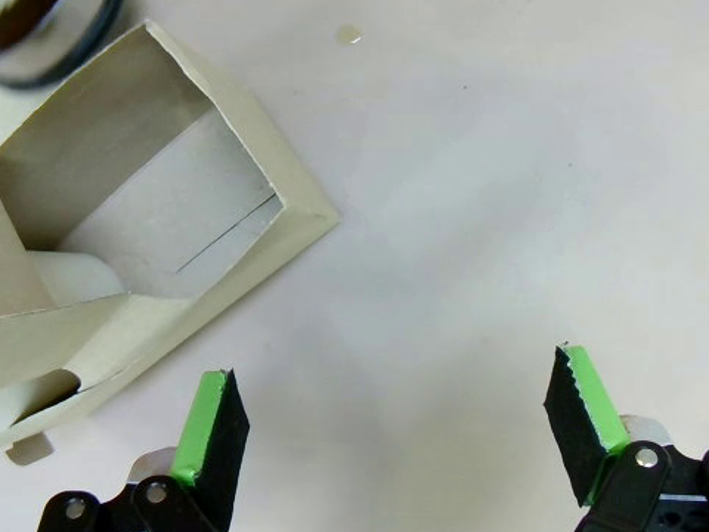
Operator: For this photo, is the spot at pixel (x=126, y=504) or the carrier located at (x=115, y=249) closer to the camera?
Robot: the spot at pixel (x=126, y=504)
Operator: Not the pixel distance, the real one: how far is the spot at pixel (x=256, y=120) from the carrier located at (x=115, y=249)?
Robot: 112mm or so.
Operator: I'd like the distance from the camera to the spot at pixel (x=334, y=281).
Robot: About 247mm from the camera.
Operator: distance from camera to the spot at pixel (x=321, y=350)?
Robot: It's about 248mm away.
Operator: Guess how far the spot at pixel (x=138, y=207) is from the lens.
Robot: Somewhere near 262mm.
